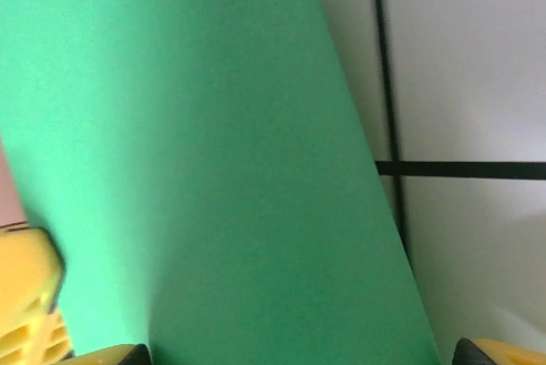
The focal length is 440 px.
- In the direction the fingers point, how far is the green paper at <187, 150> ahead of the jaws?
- 16 mm ahead.
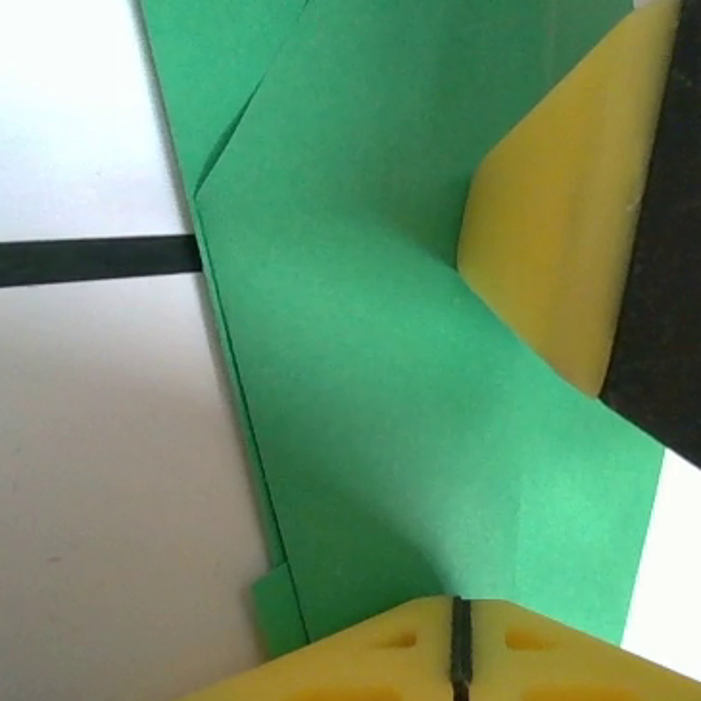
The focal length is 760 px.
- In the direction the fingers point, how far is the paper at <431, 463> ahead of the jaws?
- 14 mm ahead.
